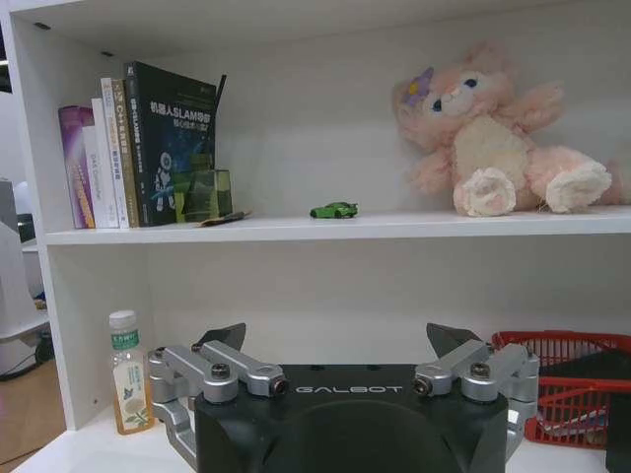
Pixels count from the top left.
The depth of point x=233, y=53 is 75cm.
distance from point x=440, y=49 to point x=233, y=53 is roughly 39cm
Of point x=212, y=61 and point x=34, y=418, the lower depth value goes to point x=212, y=61.
